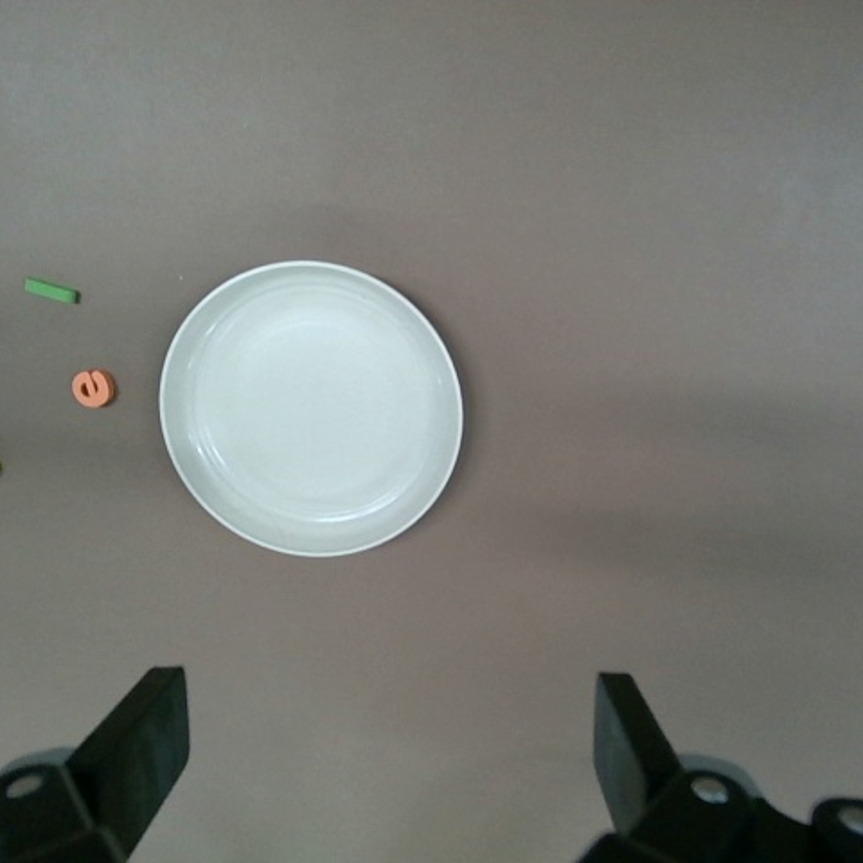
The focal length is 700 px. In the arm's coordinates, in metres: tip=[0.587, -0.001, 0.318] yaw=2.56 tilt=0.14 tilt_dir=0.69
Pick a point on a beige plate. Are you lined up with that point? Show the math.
Beige plate: pixel (311, 410)
Where the gripper would land: (440, 410)
Offset right in the picture ≈ -0.088 m
Offset up in the picture ≈ -0.002 m
Picture right, in the arm's axes = (cos(yaw), sin(yaw)) = (cos(2.56), sin(2.56)) = (-0.836, 0.549)
Picture up, in the arm's axes = (-sin(yaw), cos(yaw)) = (-0.549, -0.836)
Move = offset right × picture right + offset up × picture up = -0.088 × (-0.836, 0.549) + (-0.002) × (-0.549, -0.836) = (0.075, -0.047) m
Target = tip + move = (0.587, -0.001) + (0.075, -0.047) = (0.662, -0.048) m
Length of the move = √(0.075² + (-0.047)²) = 0.089 m
Lined up (within 0.02 m)? 0.089 ≥ 0.02, so no
